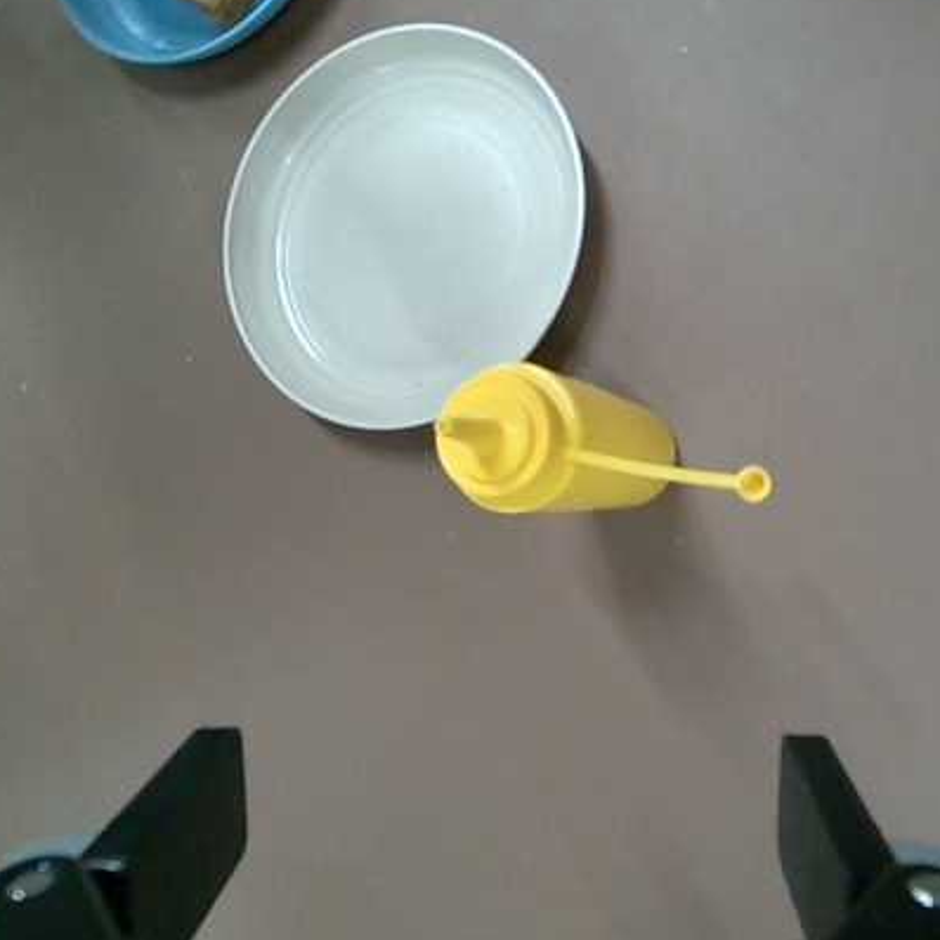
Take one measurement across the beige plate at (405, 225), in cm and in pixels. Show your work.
True span ≈ 19.8 cm
Opposite edges: (242, 332), (565, 109)
Span in pixels = √((565 - 242)² + (332 - 109)²) = 393 px
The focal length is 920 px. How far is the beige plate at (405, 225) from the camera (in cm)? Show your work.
Depth = focal length · true span / span in pixels = 920 · 19.8 / 393 = 46.4 cm
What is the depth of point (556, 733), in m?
0.415
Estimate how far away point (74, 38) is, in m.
0.557
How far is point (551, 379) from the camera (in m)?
0.282
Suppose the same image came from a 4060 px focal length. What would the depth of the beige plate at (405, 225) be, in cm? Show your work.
Depth = focal length · true span / span in pixels = 4060 · 19.8 / 393 = 204.5 cm
